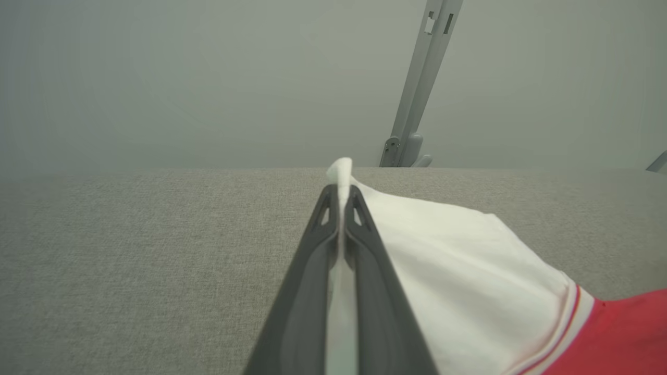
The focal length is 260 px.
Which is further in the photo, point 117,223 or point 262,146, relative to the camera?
point 262,146

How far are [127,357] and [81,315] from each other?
4.5 cm

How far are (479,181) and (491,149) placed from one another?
47.4 cm

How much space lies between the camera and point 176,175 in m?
0.261

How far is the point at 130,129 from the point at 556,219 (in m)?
0.726

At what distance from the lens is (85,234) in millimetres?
190

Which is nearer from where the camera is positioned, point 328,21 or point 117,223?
point 117,223

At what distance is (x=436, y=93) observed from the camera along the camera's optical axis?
0.574 meters

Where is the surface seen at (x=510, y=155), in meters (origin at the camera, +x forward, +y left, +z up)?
(0.713, -0.508, 0.067)

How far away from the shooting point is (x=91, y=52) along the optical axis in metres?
0.421

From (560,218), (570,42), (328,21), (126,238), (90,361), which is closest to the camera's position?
(90,361)

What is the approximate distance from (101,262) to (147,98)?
43.1cm

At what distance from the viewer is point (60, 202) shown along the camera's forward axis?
8.43 inches

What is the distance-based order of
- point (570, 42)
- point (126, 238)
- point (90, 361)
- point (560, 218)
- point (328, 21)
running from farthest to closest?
point (570, 42), point (328, 21), point (560, 218), point (126, 238), point (90, 361)

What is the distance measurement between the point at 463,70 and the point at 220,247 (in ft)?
1.925

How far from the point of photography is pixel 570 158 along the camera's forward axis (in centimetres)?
75.2

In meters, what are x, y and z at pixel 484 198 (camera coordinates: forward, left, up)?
(0.275, -0.165, -0.021)

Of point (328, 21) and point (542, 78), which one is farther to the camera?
point (542, 78)

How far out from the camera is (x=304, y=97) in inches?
20.85

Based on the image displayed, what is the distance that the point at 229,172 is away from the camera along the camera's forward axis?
274 mm

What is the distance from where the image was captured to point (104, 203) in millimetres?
216

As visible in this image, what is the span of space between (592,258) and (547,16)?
52.5 cm

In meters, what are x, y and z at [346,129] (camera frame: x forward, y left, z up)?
(0.591, -0.031, 0.114)
